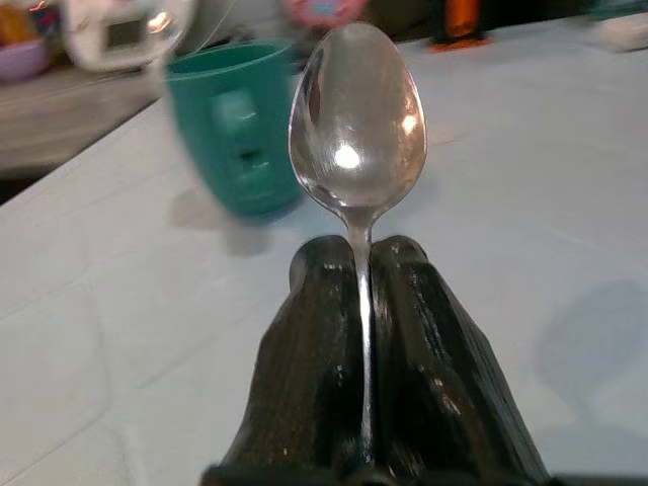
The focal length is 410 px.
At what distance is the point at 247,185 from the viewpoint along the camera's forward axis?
8.63 inches

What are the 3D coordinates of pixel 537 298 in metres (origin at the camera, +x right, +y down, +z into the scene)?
(0.091, 0.026, 0.175)

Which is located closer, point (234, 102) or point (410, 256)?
point (410, 256)

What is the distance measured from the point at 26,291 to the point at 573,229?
0.304 m

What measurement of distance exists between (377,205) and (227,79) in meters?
0.114

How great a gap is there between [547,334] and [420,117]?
10.2cm

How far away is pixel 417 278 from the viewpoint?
73mm

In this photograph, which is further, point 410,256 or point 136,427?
point 136,427

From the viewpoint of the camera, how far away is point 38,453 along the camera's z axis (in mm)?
152

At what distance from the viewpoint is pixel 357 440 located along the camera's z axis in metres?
0.065

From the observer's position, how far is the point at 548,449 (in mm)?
126

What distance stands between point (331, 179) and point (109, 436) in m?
0.129

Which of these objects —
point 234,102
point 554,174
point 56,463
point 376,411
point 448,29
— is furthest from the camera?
point 448,29

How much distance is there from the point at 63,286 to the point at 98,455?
0.124 meters

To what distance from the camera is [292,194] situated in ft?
0.741

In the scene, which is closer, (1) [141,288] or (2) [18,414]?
(2) [18,414]

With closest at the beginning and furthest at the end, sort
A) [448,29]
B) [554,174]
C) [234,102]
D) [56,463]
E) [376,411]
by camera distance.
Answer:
[376,411] → [56,463] → [234,102] → [554,174] → [448,29]

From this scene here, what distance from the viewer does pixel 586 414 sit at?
0.133 meters

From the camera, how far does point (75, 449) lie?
0.151 metres

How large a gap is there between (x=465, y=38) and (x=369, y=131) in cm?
49.4

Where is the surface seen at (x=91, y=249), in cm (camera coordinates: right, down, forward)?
(-15.2, 0.7, 26.6)

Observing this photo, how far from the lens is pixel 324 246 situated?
0.089 metres

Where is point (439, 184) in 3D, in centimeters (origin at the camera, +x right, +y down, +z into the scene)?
(7.4, -3.4, 26.3)
